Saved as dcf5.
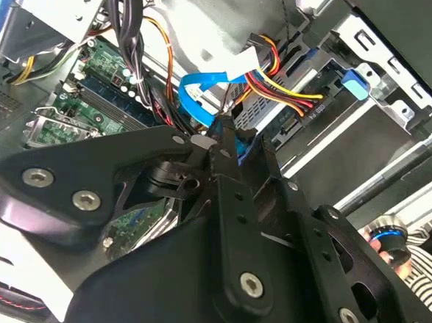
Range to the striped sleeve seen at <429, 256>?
About 711 millimetres.

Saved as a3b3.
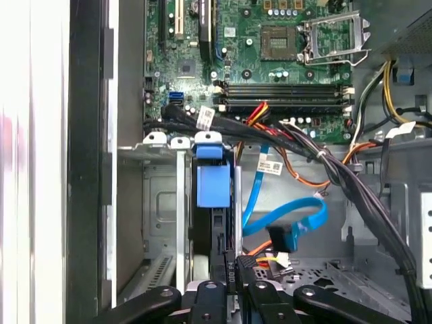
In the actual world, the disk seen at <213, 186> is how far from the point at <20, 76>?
About 318 millimetres.

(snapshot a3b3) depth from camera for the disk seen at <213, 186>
About 173 millimetres.

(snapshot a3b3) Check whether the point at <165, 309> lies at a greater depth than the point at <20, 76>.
No.

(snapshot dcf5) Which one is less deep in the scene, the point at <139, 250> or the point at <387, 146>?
The point at <139, 250>.

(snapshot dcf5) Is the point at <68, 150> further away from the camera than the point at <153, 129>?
No.

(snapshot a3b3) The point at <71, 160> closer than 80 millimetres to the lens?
No.

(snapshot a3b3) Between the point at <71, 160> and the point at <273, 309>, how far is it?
About 132 millimetres.

